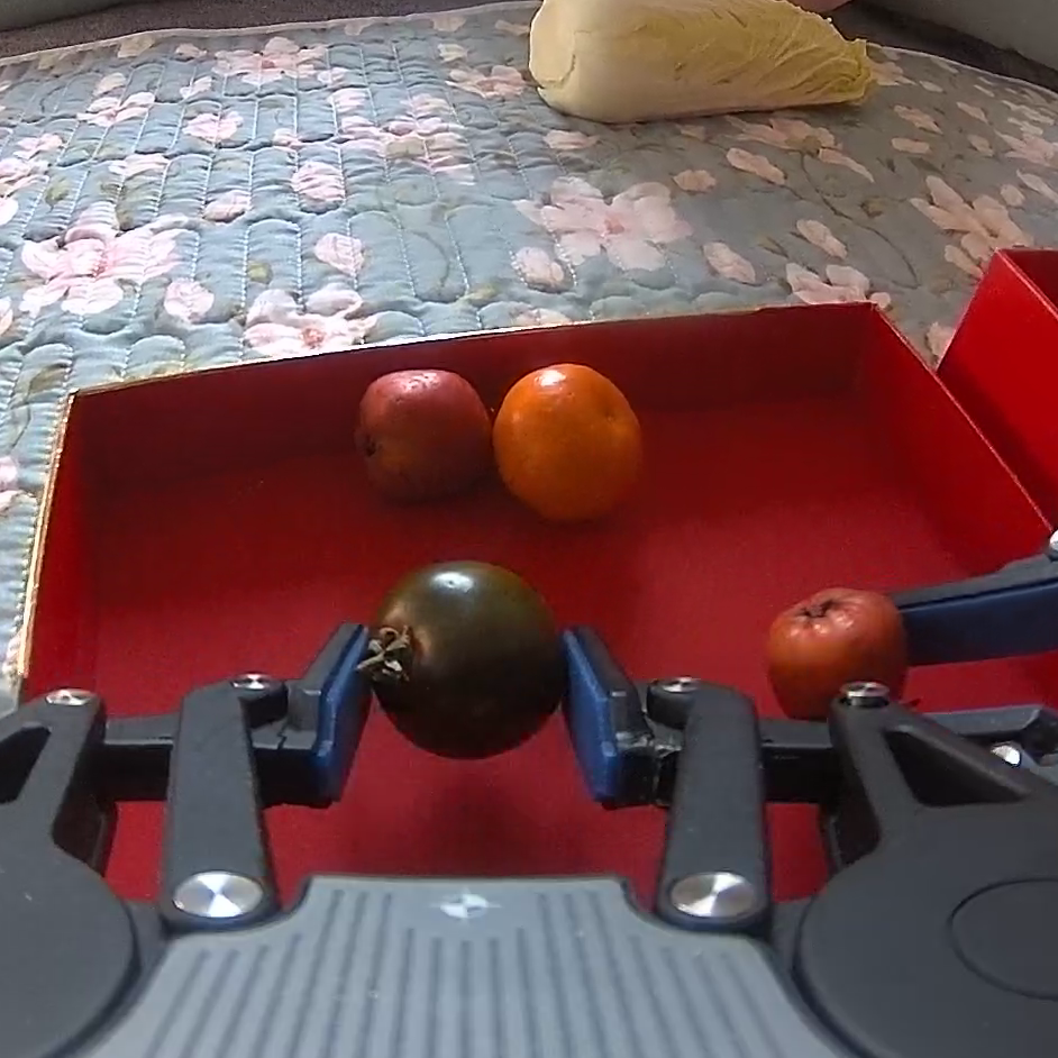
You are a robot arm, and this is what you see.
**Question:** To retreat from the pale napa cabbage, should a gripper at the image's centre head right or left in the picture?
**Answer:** left

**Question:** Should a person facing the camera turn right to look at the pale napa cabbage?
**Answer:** no

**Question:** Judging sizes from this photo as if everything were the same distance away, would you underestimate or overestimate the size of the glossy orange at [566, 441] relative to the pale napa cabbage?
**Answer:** overestimate

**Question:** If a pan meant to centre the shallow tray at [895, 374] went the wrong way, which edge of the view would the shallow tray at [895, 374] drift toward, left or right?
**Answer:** right

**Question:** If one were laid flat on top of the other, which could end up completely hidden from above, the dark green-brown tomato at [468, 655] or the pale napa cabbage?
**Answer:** the dark green-brown tomato

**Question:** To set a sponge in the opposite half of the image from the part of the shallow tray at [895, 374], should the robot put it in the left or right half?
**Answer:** left

